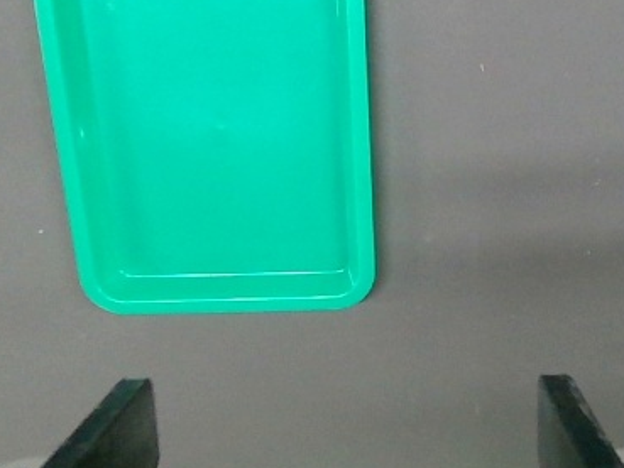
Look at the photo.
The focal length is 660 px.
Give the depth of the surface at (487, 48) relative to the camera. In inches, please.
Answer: Close to 20.8 inches.
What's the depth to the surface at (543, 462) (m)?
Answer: I'd estimate 0.146 meters.
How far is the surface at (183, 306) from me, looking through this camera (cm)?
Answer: It's 62.4 centimeters away.
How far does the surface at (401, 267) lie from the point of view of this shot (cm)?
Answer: It's 60.7 centimeters away.
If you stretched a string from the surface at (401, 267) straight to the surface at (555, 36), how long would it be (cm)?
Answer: ~24.7 centimeters
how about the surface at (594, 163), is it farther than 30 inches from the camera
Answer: no
